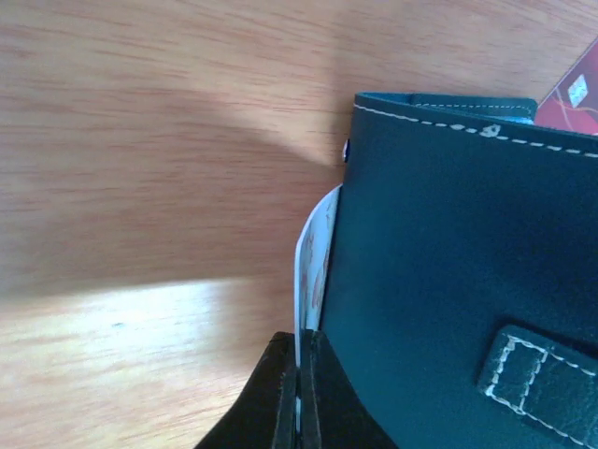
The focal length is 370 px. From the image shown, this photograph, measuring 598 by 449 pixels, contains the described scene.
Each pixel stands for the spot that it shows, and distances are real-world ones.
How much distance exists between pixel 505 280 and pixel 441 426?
48 mm

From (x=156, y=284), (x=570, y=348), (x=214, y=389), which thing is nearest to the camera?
(x=570, y=348)

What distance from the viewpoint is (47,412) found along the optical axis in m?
0.102

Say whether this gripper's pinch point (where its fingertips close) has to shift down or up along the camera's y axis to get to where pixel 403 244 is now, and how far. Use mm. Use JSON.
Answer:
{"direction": "up", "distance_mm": 28}

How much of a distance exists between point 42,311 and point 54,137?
1.74 inches

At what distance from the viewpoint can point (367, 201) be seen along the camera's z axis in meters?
0.101

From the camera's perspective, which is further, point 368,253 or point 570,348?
point 368,253

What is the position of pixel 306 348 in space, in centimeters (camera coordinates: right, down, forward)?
(0.2, 2.9, 8.3)

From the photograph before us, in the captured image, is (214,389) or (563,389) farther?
(214,389)

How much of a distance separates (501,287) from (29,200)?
0.107 m

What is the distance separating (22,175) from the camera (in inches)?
3.06

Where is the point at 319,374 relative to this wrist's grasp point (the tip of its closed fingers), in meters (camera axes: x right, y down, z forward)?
(0.004, -0.005, -0.026)

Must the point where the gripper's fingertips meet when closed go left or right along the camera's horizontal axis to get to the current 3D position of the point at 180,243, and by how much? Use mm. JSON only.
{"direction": "left", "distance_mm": 32}

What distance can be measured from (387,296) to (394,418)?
0.134 ft

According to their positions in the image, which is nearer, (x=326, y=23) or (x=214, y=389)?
(x=326, y=23)

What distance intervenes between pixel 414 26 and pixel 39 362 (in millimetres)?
136

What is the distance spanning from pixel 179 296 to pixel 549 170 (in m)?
0.095

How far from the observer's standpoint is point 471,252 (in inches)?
3.29

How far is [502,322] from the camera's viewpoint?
8.3 centimetres

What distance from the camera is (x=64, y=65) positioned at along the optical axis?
0.073 meters

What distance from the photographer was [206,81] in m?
0.085

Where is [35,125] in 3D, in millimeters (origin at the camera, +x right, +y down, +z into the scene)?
(-54, -20, 75)

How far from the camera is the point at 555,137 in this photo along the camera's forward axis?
69 millimetres

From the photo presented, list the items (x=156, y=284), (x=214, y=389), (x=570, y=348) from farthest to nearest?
(x=214, y=389)
(x=156, y=284)
(x=570, y=348)

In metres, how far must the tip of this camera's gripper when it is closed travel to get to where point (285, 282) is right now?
0.028

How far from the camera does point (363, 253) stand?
10.6 cm

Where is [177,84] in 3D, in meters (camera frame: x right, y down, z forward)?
(-0.027, -0.031, 0.083)
